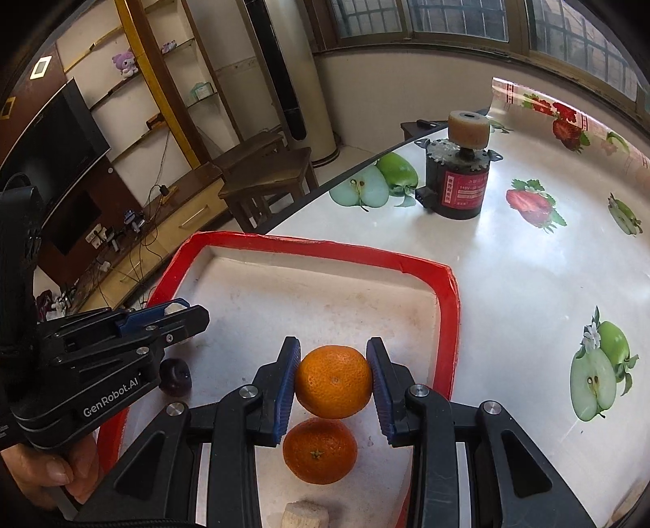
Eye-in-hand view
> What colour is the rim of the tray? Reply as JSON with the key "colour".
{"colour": "red"}
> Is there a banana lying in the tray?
No, there isn't.
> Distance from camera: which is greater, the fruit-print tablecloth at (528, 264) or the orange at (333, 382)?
the fruit-print tablecloth
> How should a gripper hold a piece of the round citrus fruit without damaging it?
Gently, with even pressure on both sides
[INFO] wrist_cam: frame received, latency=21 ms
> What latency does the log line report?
The log line reports a latency of 21 ms.
